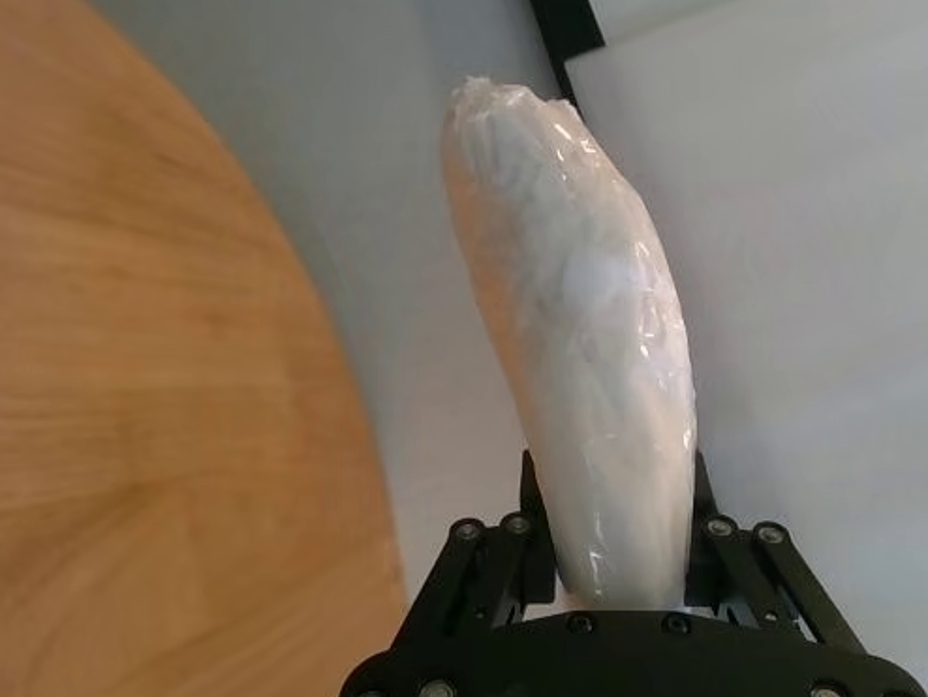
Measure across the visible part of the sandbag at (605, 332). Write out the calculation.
Real size ≈ 3.8 cm
Endpoints: (502, 364), (681, 309)
Apparent size = √((681 − 502)² + (364 − 309)²) = 187 px
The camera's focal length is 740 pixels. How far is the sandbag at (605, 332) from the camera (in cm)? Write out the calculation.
Distance from the camera = focal length × real size / apparent size = 740 × 3.8 / 187 = 15.0 cm
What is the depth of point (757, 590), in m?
0.123
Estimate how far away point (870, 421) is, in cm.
52.8
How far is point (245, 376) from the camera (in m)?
0.462
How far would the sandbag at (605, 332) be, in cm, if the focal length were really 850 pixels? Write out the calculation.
Distance from the camera = focal length × real size / apparent size = 850 × 3.8 / 187 = 17.3 cm
